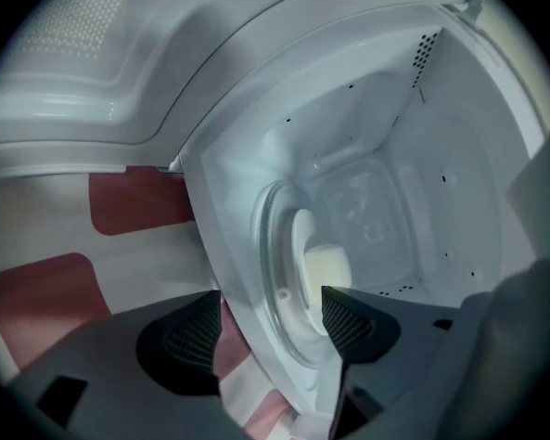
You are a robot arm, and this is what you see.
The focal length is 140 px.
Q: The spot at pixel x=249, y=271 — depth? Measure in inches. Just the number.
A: 3.6
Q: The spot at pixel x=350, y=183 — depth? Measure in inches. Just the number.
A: 10.5
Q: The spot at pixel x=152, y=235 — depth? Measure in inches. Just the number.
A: 3.2
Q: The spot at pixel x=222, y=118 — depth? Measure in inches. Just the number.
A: 2.7
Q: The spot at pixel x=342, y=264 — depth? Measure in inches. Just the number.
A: 5.8
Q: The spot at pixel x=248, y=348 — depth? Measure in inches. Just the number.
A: 4.1
